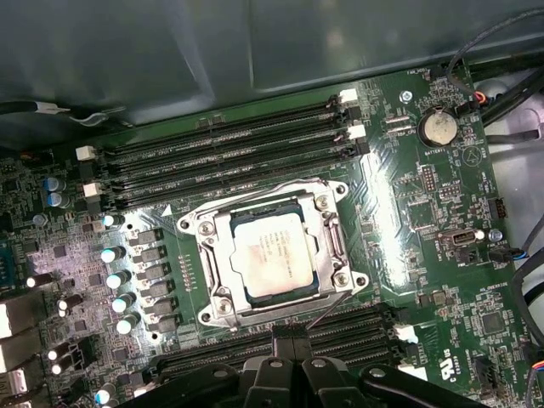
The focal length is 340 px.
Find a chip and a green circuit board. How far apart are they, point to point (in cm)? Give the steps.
Chip: at (494, 323), depth: about 20.4 cm
Green circuit board: at (414, 191), depth: about 20.3 cm
Gap across the image: about 9.4 cm
Depth gap = 20.4 - 20.3 = 0.1 cm
Total distance = sqrt(gap across the image^2 + depth gap^2) = sqrt(9.4^2 + 0.1^2) = 9.4 cm
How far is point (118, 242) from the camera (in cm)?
19.7
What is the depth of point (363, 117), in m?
0.203
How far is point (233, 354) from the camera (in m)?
0.195
